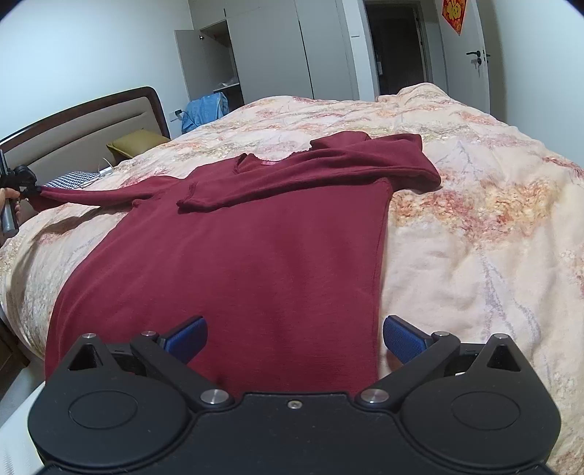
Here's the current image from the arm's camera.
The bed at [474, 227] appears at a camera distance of 22 cm.
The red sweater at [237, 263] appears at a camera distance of 22 cm.
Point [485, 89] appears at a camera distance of 143 cm.
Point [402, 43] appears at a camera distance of 300 cm.
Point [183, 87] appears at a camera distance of 242 cm.
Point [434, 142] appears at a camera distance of 43 cm.
